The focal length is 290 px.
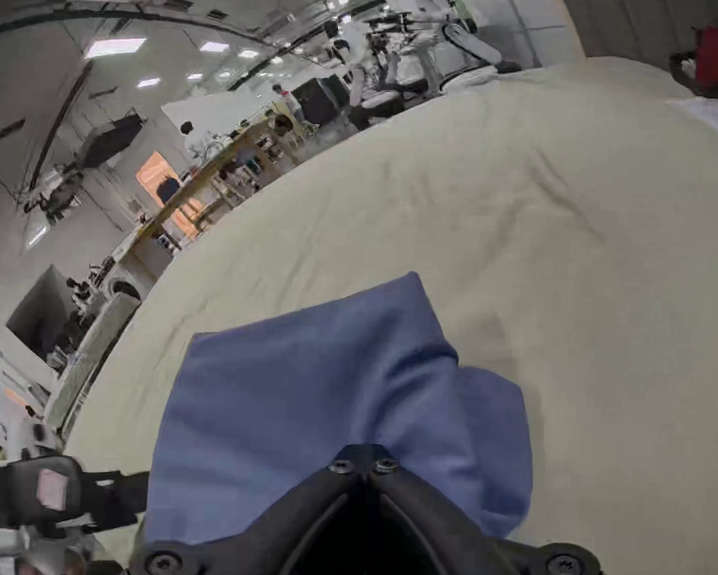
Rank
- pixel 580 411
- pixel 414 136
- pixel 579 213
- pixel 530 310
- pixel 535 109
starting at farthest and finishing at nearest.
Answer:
pixel 414 136
pixel 535 109
pixel 579 213
pixel 530 310
pixel 580 411

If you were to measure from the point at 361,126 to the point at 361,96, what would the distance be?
401 mm

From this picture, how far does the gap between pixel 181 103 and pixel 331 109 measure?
393.6 cm

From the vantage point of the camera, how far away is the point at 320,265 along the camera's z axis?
317mm

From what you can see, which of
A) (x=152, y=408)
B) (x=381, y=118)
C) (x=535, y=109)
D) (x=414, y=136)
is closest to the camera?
(x=152, y=408)

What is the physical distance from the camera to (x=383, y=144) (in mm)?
606

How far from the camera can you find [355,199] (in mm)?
414

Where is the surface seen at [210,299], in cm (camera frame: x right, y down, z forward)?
(-25.3, 1.5, 45.3)

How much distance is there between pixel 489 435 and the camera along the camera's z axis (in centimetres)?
10.0

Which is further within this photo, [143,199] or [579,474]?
[143,199]

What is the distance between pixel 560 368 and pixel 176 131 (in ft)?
25.507

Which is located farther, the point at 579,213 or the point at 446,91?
the point at 446,91

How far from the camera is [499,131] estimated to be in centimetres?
36.1

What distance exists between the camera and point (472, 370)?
14.0 centimetres

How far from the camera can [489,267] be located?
0.627ft

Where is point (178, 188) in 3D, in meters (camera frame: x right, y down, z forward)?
(-1.662, -0.966, 2.278)

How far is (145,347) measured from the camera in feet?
1.766

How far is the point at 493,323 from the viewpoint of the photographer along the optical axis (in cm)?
15.9

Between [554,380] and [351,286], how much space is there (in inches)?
7.09

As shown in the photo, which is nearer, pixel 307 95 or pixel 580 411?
pixel 580 411

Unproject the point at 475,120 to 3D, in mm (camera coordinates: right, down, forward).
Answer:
(203, -305, 445)

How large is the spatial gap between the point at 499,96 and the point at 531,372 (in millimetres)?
664

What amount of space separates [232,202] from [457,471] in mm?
3416
